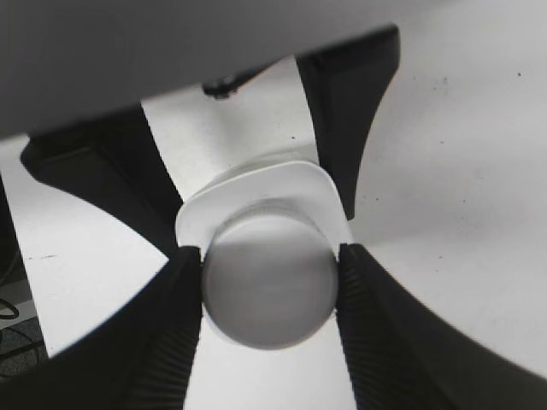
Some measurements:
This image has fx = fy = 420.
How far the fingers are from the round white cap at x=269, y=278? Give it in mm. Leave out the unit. 3
